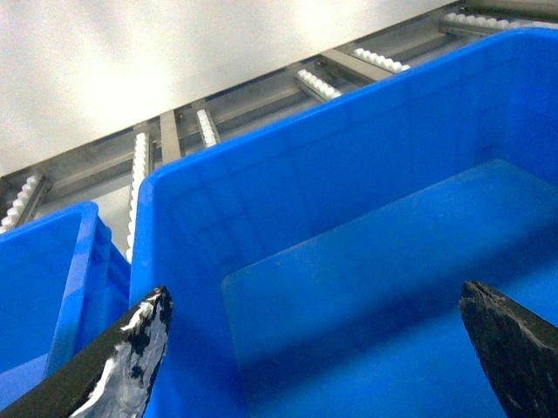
nearer the camera? the spot at (42, 175) or the spot at (217, 183)
Answer:
The spot at (217, 183)
Guess how far the spot at (123, 169) is from the lens. (in centimetres)
Answer:
91.4cm
For this image, is the camera closer to the spot at (294, 188) or not, when compared with the spot at (438, 381)?
Answer:
No
Camera-to-spot at (103, 360) range, in centimetres?
Answer:
7.0cm
Check: the spot at (445, 265) nearer than 81cm to camera?
Answer:
Yes
